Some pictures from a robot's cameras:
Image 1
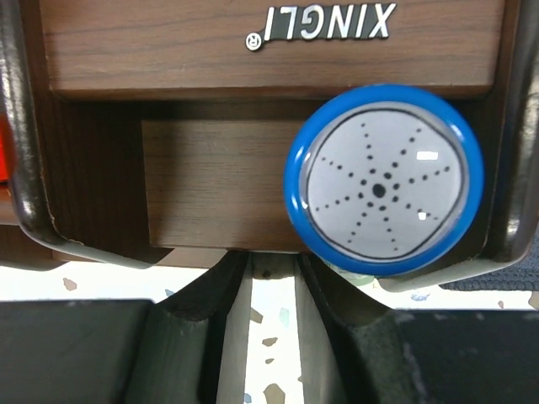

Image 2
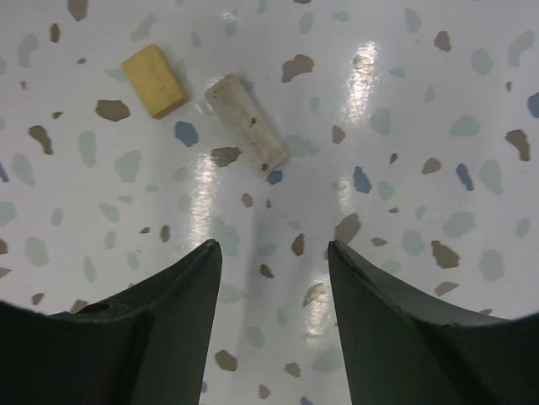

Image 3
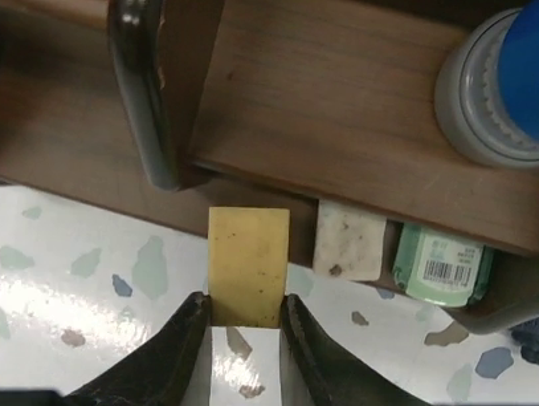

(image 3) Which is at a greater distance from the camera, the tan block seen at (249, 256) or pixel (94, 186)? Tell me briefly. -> My answer is pixel (94, 186).
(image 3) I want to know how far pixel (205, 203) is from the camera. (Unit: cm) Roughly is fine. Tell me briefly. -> 17 centimetres, roughly.
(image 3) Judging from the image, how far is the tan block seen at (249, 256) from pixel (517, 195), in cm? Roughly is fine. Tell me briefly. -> It's about 7 centimetres.
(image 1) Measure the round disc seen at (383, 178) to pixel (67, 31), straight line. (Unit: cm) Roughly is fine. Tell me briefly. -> The distance is about 7 centimetres.
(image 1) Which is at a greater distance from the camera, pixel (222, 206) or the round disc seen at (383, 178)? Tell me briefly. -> That would be pixel (222, 206).
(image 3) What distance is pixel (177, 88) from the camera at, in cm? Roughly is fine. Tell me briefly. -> Around 10 centimetres.
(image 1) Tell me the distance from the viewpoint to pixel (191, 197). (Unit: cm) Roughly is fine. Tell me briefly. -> 11 centimetres from the camera.
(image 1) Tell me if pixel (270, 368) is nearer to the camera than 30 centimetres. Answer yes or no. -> yes
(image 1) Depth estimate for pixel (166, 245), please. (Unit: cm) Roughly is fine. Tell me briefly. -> Close to 12 centimetres.
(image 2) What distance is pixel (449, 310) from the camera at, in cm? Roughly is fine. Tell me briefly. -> Estimated at 8 centimetres.
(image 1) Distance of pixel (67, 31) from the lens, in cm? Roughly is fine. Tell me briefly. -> The camera is 7 centimetres from pixel (67, 31).
